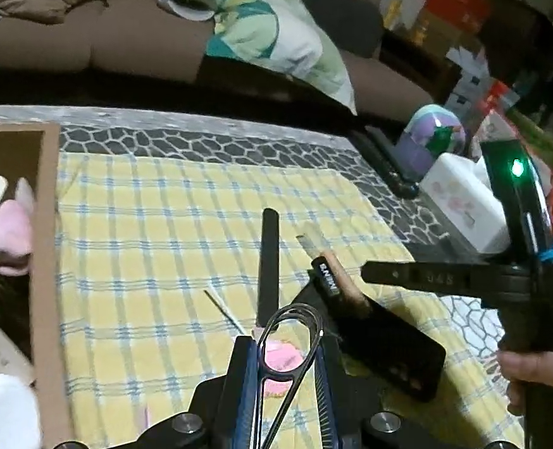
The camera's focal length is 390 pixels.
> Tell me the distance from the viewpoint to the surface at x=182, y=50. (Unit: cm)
90.8cm
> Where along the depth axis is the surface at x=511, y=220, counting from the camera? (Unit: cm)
19.9cm
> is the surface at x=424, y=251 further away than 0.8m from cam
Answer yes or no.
no
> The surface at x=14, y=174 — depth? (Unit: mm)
285mm
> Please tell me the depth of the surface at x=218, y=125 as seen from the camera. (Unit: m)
0.577m
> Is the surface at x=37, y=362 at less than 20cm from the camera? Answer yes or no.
yes
